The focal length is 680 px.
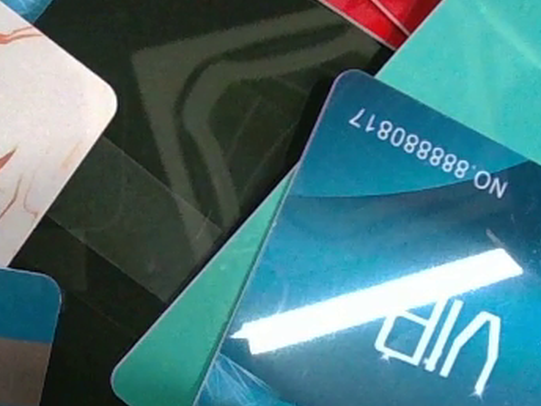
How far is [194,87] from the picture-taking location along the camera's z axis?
0.304ft

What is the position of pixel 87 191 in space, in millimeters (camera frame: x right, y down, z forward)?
(-24, -2, 87)

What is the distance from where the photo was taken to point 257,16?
3.79 inches

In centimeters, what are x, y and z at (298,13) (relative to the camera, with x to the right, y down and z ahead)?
(0.4, -2.7, 9.8)

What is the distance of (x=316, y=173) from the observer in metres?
0.093

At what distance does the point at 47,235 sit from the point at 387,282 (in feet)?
0.155

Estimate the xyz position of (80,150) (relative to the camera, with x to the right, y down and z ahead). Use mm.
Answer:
(-25, -7, 86)

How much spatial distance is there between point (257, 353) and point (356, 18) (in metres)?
0.050

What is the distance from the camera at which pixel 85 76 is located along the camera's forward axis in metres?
0.087

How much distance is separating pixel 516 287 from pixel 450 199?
1.8cm

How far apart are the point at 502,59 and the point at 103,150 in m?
0.058

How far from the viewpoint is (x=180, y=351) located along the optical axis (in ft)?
0.296

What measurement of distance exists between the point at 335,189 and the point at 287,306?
0.017m

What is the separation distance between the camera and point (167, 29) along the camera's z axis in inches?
3.61

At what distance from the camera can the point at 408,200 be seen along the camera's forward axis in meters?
0.098

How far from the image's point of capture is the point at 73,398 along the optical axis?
86mm

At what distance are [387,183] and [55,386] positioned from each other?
52 mm

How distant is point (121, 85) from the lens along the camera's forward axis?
0.089 meters
